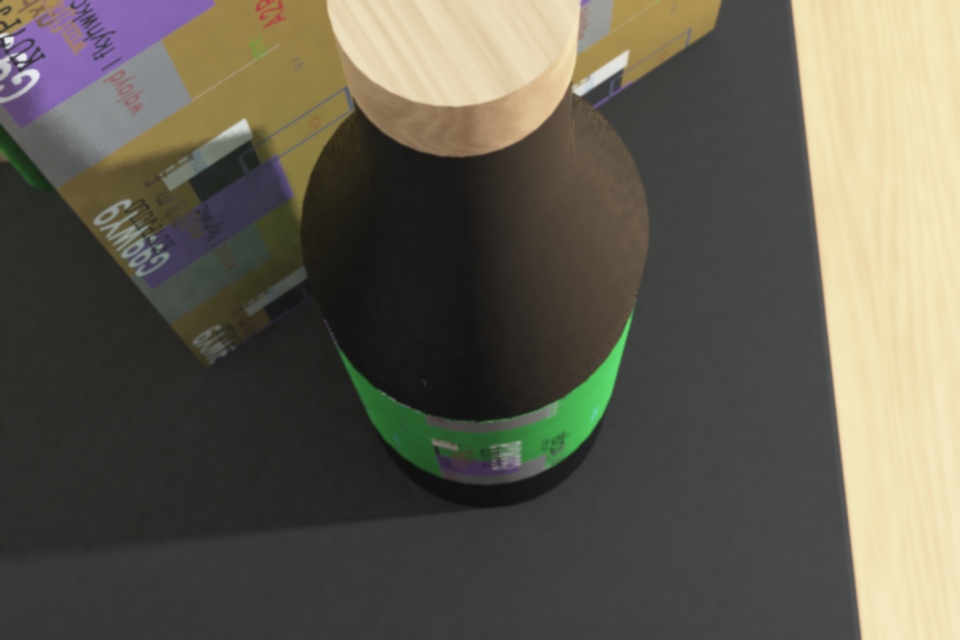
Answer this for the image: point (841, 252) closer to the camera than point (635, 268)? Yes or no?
No
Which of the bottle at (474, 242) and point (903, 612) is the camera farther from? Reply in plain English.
Between the bottle at (474, 242) and point (903, 612), the greater distance from the camera belongs to point (903, 612).
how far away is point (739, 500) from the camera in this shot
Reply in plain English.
The distance between the lens and point (739, 500) is 0.410 meters.
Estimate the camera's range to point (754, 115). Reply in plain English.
From the lens, point (754, 115) is about 0.435 meters away.
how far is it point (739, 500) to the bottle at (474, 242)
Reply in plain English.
The estimated distance from the bottle at (474, 242) to point (739, 500) is 0.190 meters.
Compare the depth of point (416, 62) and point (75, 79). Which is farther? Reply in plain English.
As for point (416, 62) and point (75, 79), the farther away is point (75, 79).
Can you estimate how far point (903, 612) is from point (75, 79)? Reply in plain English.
The direct distance between point (75, 79) and point (903, 612) works out to 0.846 meters.
